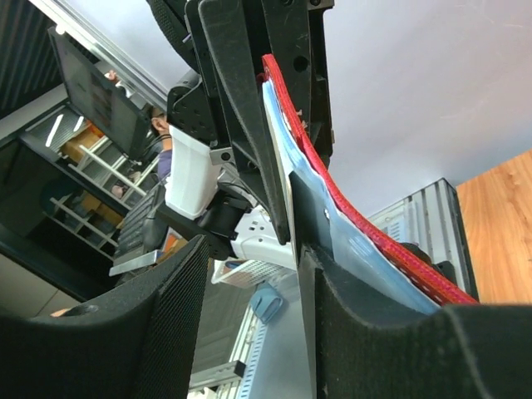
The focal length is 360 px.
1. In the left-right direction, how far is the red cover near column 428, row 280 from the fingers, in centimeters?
About 5.0 cm right, I think.
